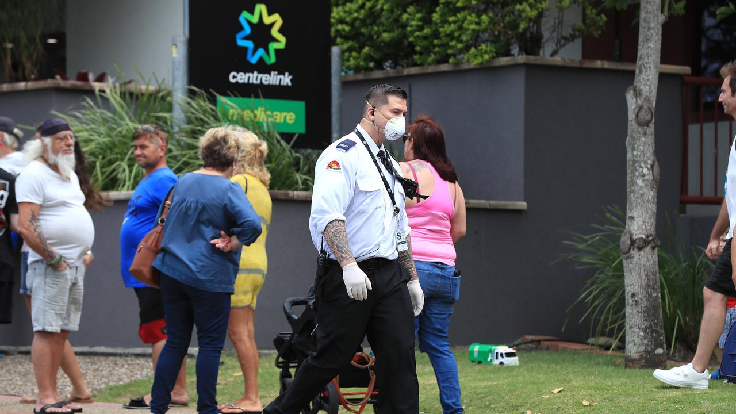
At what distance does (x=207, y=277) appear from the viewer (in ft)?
39.3

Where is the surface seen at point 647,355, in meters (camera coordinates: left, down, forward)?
(-2.15, 1.14, 15.56)

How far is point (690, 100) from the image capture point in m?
23.1

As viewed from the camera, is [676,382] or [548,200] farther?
[548,200]

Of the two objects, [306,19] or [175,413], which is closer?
[175,413]

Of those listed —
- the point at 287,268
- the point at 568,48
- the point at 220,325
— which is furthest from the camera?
the point at 568,48

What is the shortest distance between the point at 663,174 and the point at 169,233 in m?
10.4

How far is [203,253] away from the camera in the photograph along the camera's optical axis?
476 inches

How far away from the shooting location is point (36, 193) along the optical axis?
13242 millimetres

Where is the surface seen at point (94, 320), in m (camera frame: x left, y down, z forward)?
(2.63, 1.09, 19.41)

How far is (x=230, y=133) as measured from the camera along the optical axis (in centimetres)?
1302

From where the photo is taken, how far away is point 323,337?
995 centimetres

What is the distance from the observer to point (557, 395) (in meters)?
13.0

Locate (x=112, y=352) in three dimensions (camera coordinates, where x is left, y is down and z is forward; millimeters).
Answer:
(2401, 1364, 18984)

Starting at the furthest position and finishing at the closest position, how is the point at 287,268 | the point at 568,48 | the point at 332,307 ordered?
the point at 568,48 > the point at 287,268 > the point at 332,307

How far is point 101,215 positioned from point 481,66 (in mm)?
4510

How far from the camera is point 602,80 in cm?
2127

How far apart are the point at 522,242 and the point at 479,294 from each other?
2.64ft

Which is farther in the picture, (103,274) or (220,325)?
(103,274)

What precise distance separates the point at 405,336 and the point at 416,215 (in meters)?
2.42

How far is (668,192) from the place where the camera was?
71.1ft

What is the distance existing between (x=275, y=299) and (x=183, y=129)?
2500mm

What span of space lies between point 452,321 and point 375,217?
9.82 m
